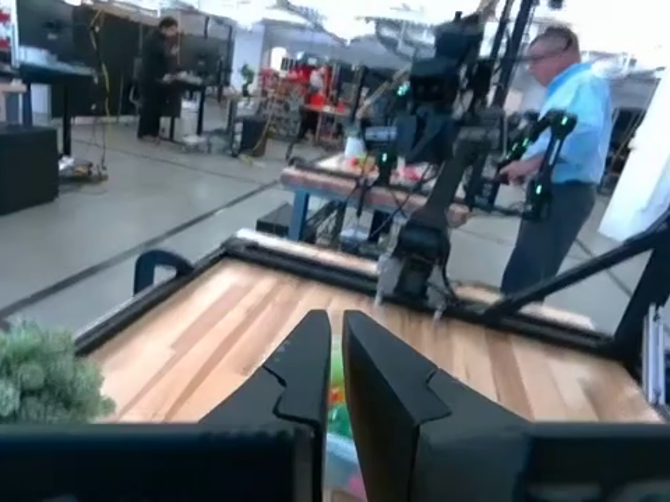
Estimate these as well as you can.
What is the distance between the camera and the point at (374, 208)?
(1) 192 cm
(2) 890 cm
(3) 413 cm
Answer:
(1) 192 cm
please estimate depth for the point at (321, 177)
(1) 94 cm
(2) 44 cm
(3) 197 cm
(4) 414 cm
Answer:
(3) 197 cm
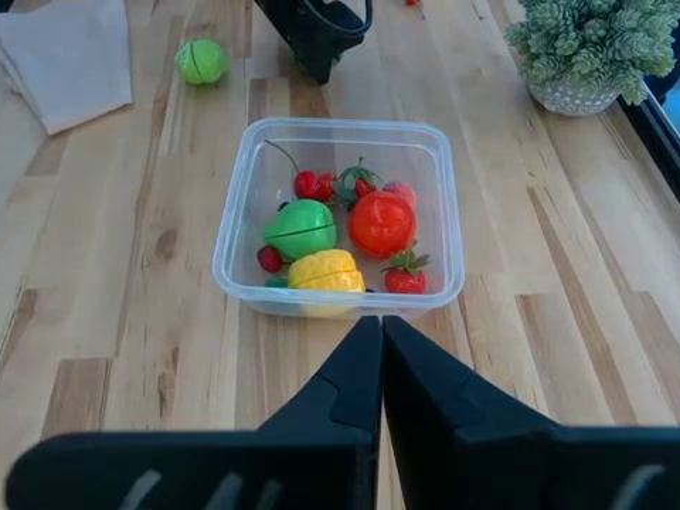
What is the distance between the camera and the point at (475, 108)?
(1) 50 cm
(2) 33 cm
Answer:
(1) 50 cm
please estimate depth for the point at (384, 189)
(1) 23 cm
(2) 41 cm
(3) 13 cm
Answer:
(2) 41 cm
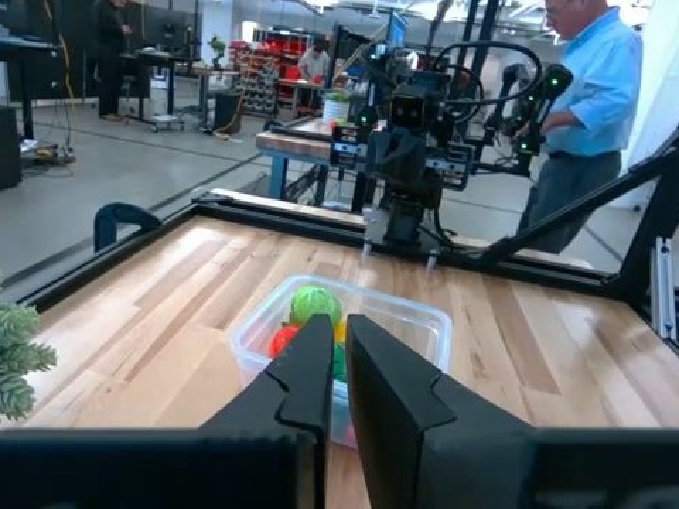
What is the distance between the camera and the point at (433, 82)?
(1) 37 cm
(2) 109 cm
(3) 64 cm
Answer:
(3) 64 cm
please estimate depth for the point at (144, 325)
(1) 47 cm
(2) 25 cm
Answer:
(1) 47 cm
